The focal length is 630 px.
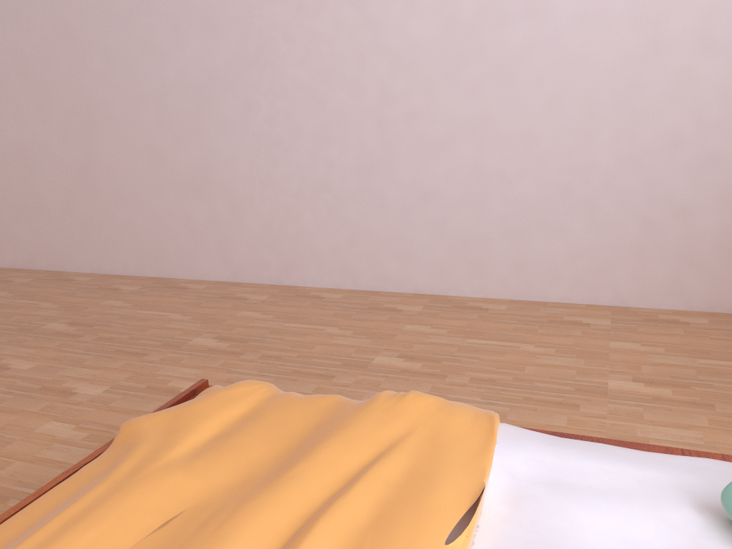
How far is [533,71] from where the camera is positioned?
106 inches

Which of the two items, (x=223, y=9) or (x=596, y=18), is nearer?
(x=596, y=18)

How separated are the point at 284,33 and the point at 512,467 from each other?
8.45ft

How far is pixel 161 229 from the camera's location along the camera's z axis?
363cm

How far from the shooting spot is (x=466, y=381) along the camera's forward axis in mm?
2133

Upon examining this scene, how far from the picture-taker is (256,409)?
130 cm

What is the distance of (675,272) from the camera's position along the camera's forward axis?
2701 mm

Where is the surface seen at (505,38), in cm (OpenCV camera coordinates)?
(59, -101, 271)

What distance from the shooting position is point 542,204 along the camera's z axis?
9.28 ft

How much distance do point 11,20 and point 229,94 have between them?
1.49 m

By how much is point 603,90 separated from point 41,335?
104 inches

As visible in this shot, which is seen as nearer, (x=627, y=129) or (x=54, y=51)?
(x=627, y=129)

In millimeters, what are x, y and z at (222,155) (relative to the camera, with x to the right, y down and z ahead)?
(-759, -630, 3358)

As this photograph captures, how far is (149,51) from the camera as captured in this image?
3360mm

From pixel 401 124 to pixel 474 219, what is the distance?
558 millimetres

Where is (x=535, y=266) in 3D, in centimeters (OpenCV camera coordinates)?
(78, -3, 291)

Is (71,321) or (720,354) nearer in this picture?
(720,354)

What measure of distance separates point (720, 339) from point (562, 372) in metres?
0.70

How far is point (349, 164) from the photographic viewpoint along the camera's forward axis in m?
3.11

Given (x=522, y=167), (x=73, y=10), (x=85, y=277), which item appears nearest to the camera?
(x=522, y=167)

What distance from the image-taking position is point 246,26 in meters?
3.12

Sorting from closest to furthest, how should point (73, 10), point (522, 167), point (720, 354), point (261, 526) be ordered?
1. point (261, 526)
2. point (720, 354)
3. point (522, 167)
4. point (73, 10)

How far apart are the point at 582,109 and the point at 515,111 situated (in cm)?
28
